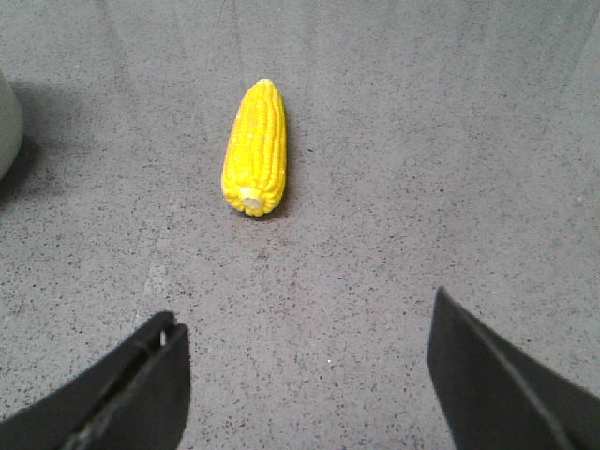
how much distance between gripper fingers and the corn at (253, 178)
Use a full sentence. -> The corn at (253, 178) is located 250 mm from the end effector's fingertips.
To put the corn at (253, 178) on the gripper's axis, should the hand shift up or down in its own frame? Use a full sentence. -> To aim directly at the corn at (253, 178), the end effector must shift, in its own frame, down.
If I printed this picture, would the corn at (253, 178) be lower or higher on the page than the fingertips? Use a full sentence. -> In the picture, the corn at (253, 178) appears higher than the fingertips.
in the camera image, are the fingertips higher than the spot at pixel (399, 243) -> No.
